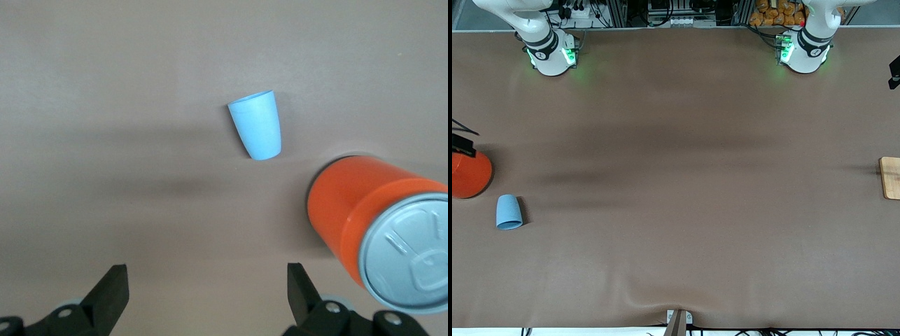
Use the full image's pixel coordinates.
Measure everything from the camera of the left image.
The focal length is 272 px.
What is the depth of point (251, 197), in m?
0.53
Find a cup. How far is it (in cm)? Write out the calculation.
Pixel: (256, 127)
Endpoints: (238, 134), (279, 120)
Span in pixels = √((279 − 238)² + (134 − 120)²) = 43 px
Real span ≈ 7.2 cm
Depth = focal length × real span / span in pixels = 272 × 7.2 / 43 = 45.5 cm
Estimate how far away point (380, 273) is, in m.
0.33
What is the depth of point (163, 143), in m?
0.51
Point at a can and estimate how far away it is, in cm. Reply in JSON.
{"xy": [350, 209], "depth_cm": 36.3}
